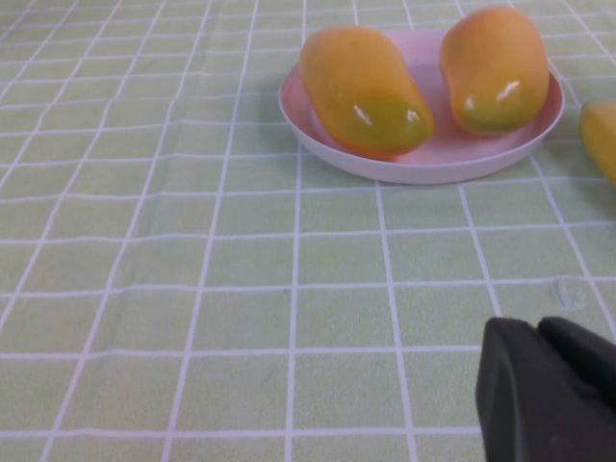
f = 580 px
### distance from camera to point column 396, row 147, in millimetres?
341 mm

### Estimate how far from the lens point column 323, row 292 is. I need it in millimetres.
290 mm

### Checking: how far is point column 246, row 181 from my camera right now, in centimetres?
36.5 cm

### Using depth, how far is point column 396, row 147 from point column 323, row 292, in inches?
4.1 in

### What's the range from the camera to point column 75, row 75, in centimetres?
49.8 cm

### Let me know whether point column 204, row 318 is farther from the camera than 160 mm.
yes

